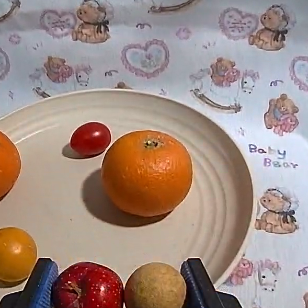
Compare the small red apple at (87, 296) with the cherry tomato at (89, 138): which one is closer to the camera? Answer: the small red apple
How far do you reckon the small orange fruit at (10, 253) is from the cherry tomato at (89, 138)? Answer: roughly 0.100 m
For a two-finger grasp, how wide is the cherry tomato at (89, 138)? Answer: roughly 0.030 m
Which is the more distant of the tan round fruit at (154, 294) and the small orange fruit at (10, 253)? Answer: the small orange fruit
